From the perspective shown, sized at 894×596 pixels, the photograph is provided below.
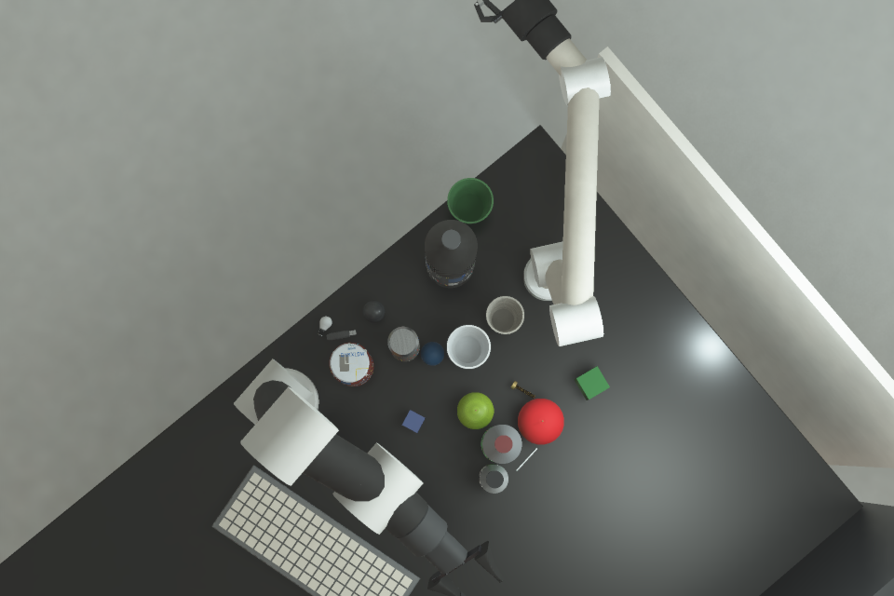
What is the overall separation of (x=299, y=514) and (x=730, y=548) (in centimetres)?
76.9

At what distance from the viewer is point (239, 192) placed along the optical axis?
10.775ft

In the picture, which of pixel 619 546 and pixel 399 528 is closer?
pixel 399 528

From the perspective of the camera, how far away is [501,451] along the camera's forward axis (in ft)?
7.63

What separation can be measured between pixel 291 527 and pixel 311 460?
0.63m

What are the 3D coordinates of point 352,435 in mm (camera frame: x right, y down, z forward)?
(-169, 246, 2496)

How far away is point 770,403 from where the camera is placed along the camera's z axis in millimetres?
2504

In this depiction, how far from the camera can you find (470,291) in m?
2.52

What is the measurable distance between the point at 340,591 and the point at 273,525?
16.6 cm

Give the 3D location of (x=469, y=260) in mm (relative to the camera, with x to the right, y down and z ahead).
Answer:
(37, -62, 2287)

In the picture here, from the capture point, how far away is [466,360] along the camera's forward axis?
2506 millimetres

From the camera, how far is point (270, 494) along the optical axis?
97.26 inches

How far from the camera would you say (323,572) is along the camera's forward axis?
2457mm

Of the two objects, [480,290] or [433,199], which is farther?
[433,199]

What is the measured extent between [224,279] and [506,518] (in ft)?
3.58

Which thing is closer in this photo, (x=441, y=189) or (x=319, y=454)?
(x=319, y=454)

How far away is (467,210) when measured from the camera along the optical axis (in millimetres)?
2535
